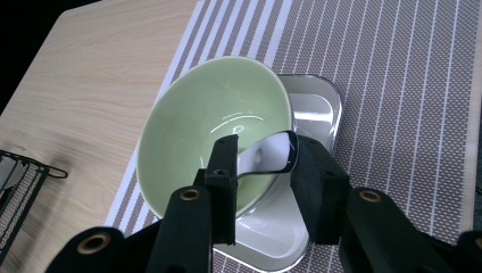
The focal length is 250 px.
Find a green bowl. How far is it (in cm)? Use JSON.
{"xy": [226, 99], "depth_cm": 20.8}
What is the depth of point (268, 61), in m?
0.253
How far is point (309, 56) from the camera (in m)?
0.233
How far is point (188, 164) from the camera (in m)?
0.210
